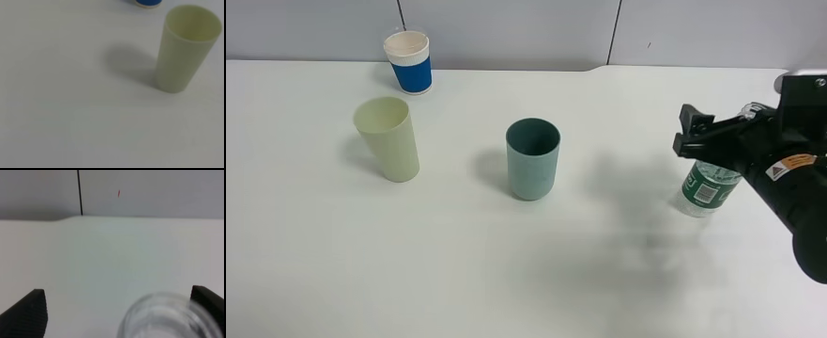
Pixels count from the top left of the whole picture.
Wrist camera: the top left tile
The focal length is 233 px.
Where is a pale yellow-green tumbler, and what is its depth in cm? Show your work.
Position in the image: (185, 47)
Edges: (162, 35), (203, 61)
Span in pixels = sqrt((203 - 162)^2 + (61 - 35)^2) = 49 px
Real span ≈ 6.2 cm
Distance from the camera = focal length * real span / span in pixels = 233 * 6.2 / 49 = 29.5 cm
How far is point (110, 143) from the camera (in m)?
0.308
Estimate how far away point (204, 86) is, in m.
0.365
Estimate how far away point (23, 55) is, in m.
0.383
